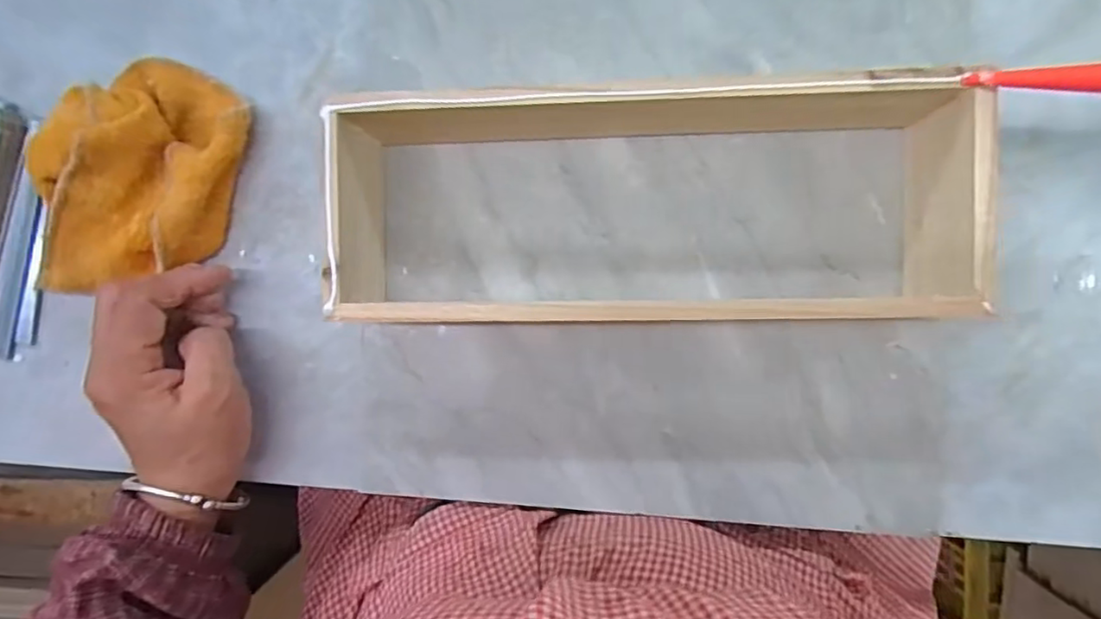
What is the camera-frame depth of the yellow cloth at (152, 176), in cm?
31.1
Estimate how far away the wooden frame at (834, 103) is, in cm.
27.3
